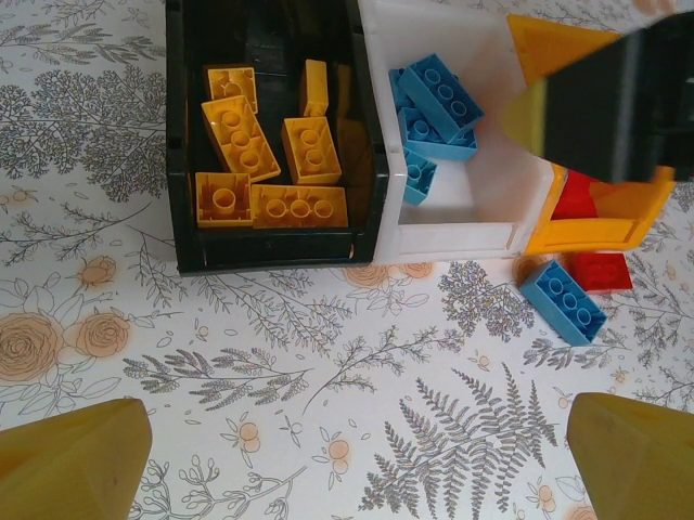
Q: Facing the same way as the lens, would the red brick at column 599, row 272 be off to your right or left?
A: Right
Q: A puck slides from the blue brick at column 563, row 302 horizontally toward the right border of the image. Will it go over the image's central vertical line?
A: No
